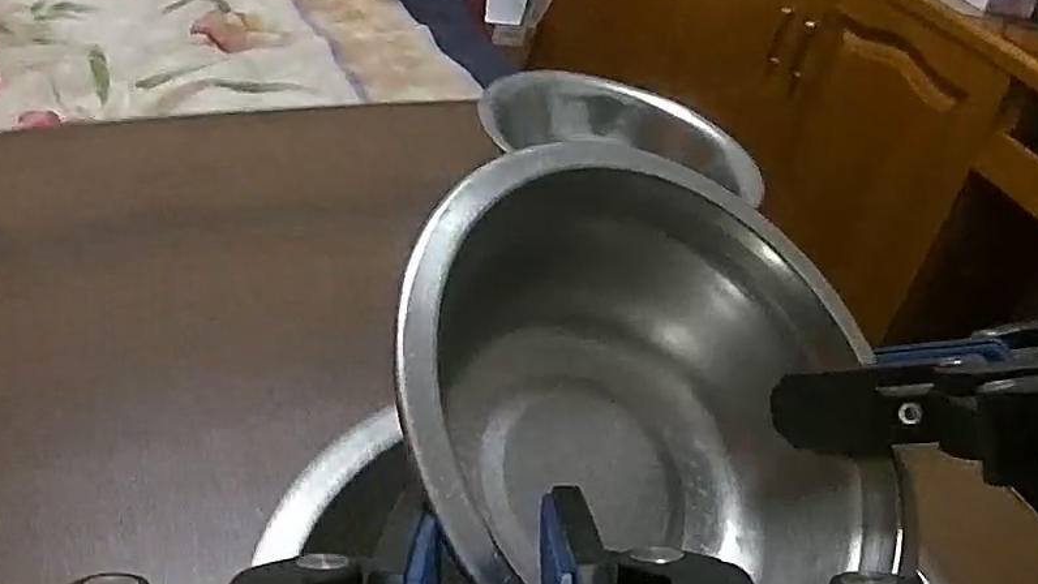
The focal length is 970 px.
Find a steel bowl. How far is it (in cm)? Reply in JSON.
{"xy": [545, 106], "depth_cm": 45.6}
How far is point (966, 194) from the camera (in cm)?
127.5
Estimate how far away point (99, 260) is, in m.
0.341
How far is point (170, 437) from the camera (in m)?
0.283
